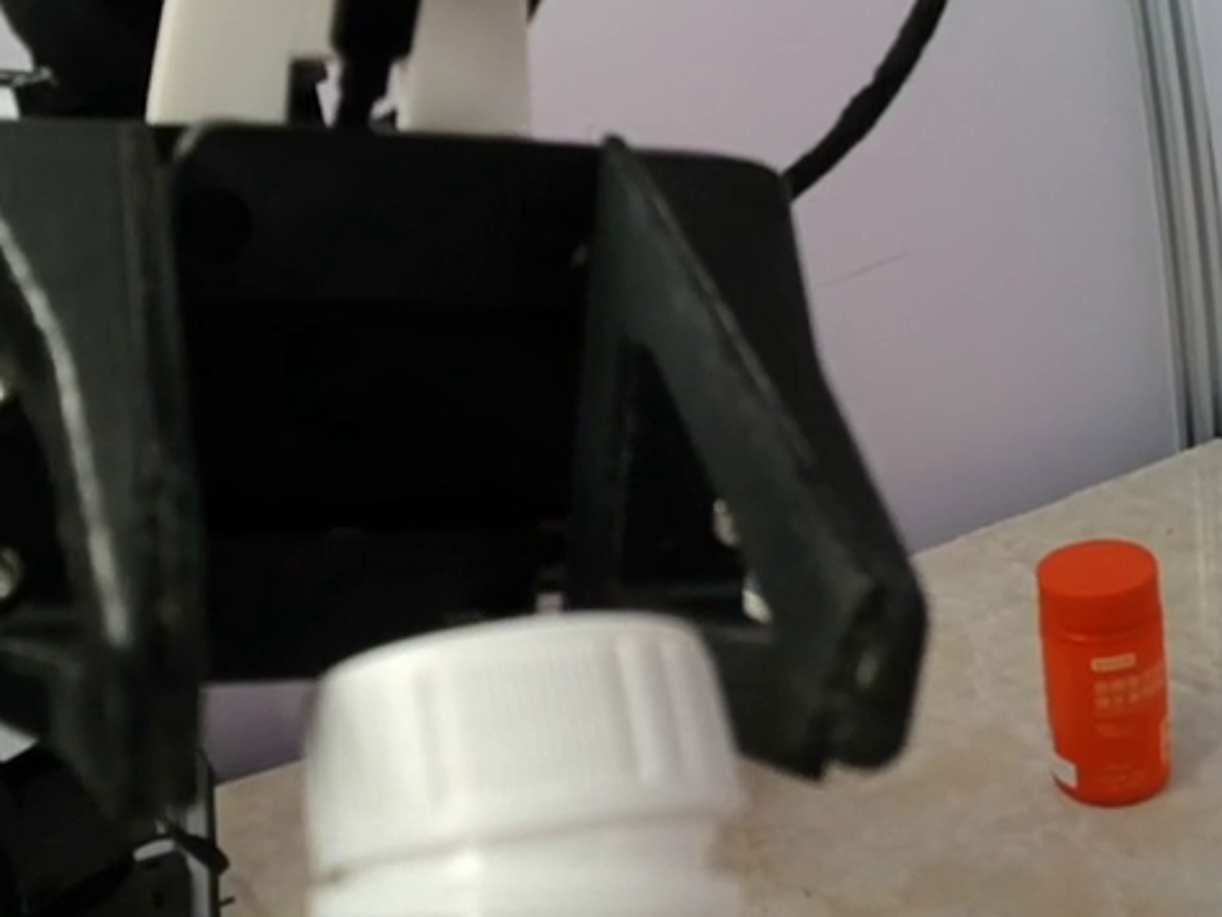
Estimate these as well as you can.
- I'd like to know the width of the white cap seen at 581,720.
- 13 mm.
- What's the biggest dimension of the white cap seen at 581,720?
- 27 mm.
- distance the white bottle seen at 522,782 and the orange bottle seen at 1100,589
- 494 mm.
- depth of the orange bottle seen at 1100,589
- 501 mm.
